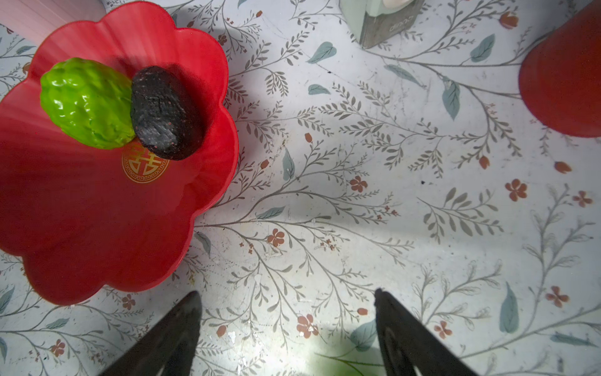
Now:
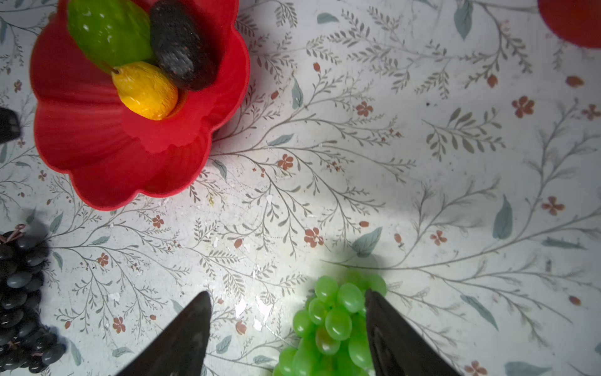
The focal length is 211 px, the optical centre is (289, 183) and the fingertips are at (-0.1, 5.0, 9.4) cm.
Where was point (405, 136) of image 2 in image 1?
[402, 215]
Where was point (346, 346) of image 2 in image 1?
out of view
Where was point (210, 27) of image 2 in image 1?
[198, 93]
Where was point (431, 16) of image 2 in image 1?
[420, 95]
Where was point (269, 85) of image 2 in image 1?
[259, 153]
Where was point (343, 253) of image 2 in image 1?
[341, 346]
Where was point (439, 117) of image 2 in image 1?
[435, 196]
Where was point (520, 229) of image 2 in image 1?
[527, 322]
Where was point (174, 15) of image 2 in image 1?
[158, 87]
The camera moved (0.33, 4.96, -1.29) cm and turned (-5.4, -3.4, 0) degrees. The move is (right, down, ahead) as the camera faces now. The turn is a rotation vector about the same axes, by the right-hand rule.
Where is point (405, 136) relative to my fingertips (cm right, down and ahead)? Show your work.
In image 1: (402, 215)
Lens distortion: small, but non-square pixels can throw off triangulation
Estimated depth ≈ 19.5 cm
Right of the camera ≈ 10.8 cm
Down from the camera ≈ -4.0 cm
From the fingertips = (right, down, depth) - fingertips = (10.8, -4.0, 19.5) - (-0.1, 5.0, 9.4) = (10.9, -9.0, 10.1) cm
Is that point where the fingertips would close? no
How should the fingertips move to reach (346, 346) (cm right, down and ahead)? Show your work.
In image 1: out of view, so can't triangulate
Estimated depth ≈ 15.6 cm
Right of the camera ≈ 4.2 cm
Down from the camera ≈ 11.3 cm
From the fingertips = (right, down, depth) - fingertips = (4.2, 11.3, 15.6) - (-0.1, 5.0, 9.4) = (4.3, 6.3, 6.2) cm
Is that point where the fingertips would close? no
